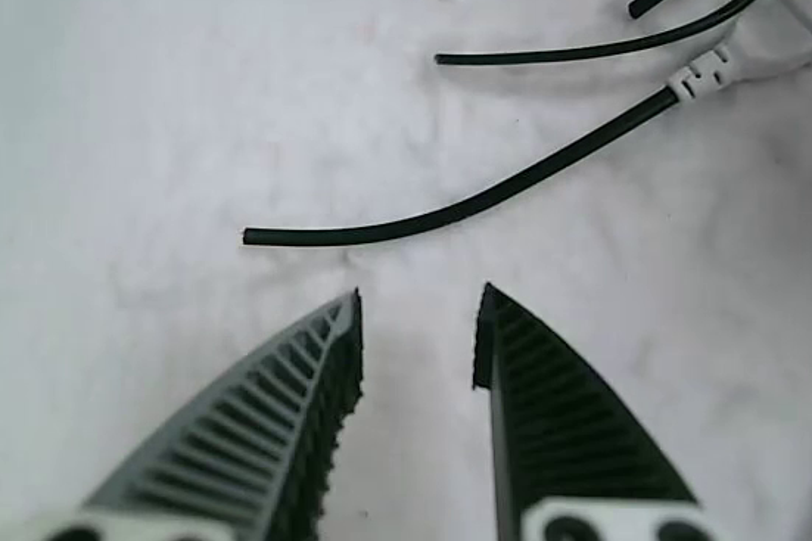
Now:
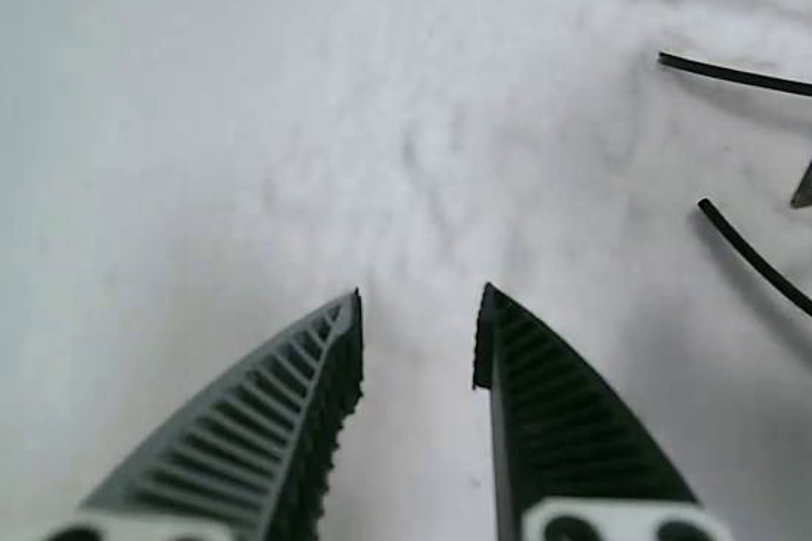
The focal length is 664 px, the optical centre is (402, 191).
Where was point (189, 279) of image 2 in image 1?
[55, 397]
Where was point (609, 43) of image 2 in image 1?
[397, 49]
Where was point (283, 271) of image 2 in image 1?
[145, 361]
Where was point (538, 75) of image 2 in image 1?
[341, 97]
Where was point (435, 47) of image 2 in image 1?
[243, 97]
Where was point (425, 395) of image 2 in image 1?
hidden
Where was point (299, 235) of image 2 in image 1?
[153, 319]
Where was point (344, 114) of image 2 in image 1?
[171, 186]
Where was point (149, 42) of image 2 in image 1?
out of view
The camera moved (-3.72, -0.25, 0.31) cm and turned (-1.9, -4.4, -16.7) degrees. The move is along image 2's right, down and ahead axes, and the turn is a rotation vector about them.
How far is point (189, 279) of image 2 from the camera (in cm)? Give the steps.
In image 1: (55, 397)
Lens distortion: small
Corrected for the turn = (55, 397) rotated by (1.9, 4.4, 16.7) degrees = (80, 270)
Disparity in x = 80 - 189 = -109 px
Pixels from centre = 80 - 402 = -322 px
Depth = (focal length × move right - pixels from centre × move ahead) / disparity = (664 × (-3.72) - (-322) × 0.31) / (-109) = (-2470.08 - (-99.82)) / (-109) = -2370.26 / (-109) = 21.7 cm
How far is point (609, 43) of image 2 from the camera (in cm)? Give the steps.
In image 1: (397, 49)
Lens distortion: small
Corrected for the turn = (397, 49) rotated by (1.9, 4.4, 16.7) degrees = (492, 37)
Disparity in x = 492 - 609 = -117 px
Pixels from centre = 492 - 402 = 90 px
Depth = (focal length × move right - pixels from centre × move ahead) / disparity = (664 × (-3.72) - 90 × 0.31) / (-117) = (-2470.08 - 27.9) / (-117) = -2497.98 / (-117) = 21.4 cm
